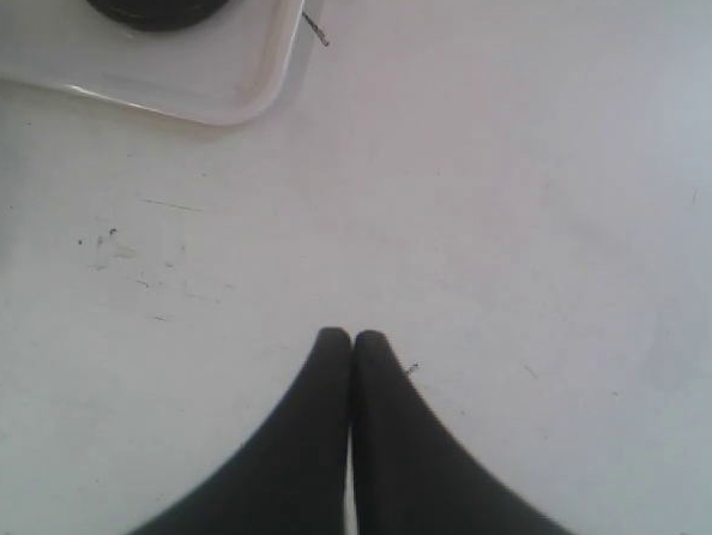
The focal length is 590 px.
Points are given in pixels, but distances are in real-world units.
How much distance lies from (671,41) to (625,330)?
15.0cm

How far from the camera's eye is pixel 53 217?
306 millimetres

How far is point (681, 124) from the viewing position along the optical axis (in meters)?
0.293

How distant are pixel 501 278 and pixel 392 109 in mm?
103

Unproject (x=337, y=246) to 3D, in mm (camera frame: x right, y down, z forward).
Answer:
(-9, -11, 295)

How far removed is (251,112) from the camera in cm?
30.7

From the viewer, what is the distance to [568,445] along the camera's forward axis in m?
0.274

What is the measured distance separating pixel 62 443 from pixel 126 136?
0.156 m

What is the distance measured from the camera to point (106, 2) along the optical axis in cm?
30.5

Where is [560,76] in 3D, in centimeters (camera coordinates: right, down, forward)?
(10.4, -9.8, 30.1)

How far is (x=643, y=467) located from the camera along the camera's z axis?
0.271 metres

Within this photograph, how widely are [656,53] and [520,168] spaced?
0.301 ft

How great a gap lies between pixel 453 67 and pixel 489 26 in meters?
0.029

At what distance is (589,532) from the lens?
268 millimetres

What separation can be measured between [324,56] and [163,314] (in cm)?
15.7

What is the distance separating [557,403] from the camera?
10.91 inches

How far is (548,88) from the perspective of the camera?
11.81 inches

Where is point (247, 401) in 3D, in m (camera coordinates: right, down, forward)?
(-0.052, 0.064, 0.286)
